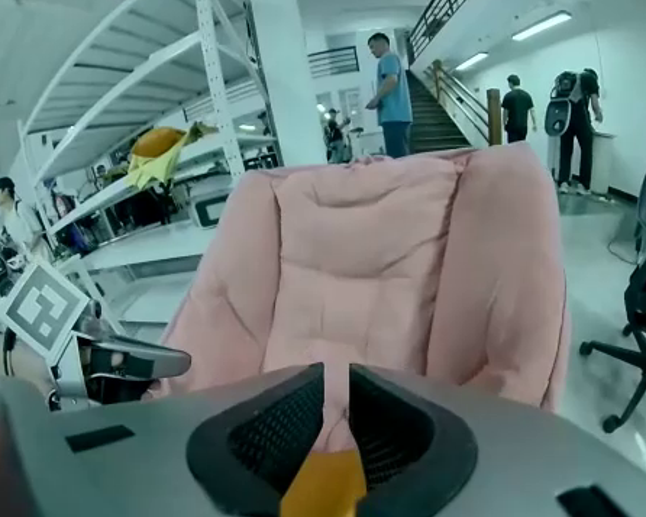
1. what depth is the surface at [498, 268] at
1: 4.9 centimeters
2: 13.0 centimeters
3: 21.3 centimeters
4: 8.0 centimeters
3: 21.3 centimeters
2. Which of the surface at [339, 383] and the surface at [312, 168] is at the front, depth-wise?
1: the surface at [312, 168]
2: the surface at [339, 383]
2: the surface at [339, 383]
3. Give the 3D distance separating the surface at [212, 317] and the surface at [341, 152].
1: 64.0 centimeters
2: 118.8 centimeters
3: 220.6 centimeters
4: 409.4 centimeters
4: 409.4 centimeters
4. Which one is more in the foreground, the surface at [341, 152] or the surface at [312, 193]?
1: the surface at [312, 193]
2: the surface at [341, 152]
1: the surface at [312, 193]
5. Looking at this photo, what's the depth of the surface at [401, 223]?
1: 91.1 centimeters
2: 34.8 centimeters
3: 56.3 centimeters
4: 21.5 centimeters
2: 34.8 centimeters
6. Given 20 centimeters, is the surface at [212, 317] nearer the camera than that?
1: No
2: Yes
1: No
